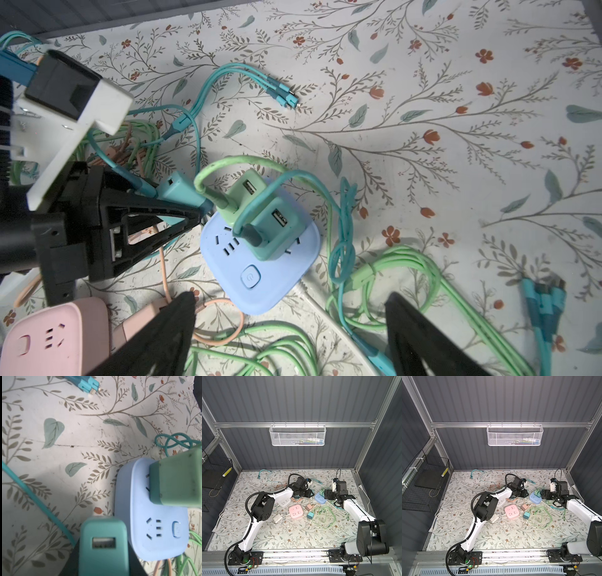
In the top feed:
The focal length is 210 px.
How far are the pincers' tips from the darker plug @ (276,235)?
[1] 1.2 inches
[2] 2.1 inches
2
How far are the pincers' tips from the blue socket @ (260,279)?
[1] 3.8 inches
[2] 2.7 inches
1
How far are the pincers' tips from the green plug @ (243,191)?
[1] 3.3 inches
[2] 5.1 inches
1
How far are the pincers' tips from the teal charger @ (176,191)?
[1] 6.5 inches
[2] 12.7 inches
1
